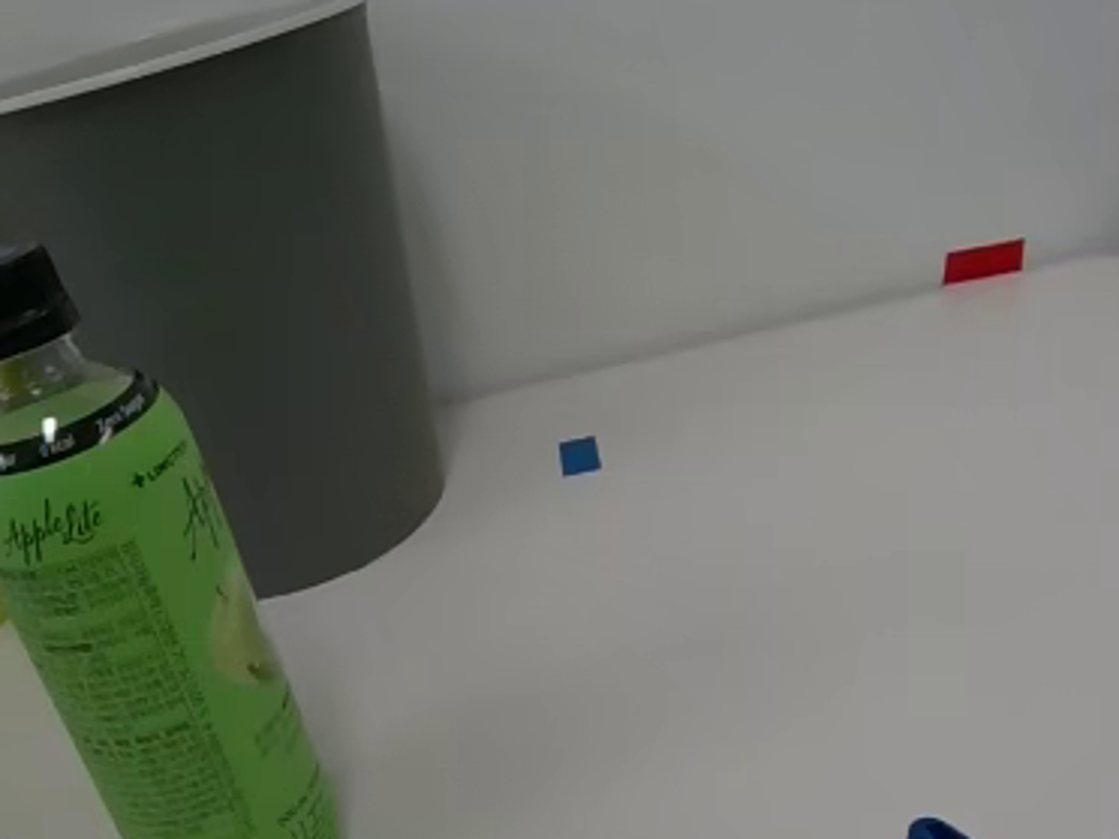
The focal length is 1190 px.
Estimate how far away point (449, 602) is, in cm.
49.6
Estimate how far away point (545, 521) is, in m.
0.538
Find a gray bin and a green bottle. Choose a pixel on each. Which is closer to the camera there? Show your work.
Gray bin: at (248, 227), depth ≈ 44.8 cm
Green bottle: at (100, 527), depth ≈ 29.0 cm
Compare the depths: 29.0 < 44.8
Closer: green bottle
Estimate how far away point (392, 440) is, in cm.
53.4
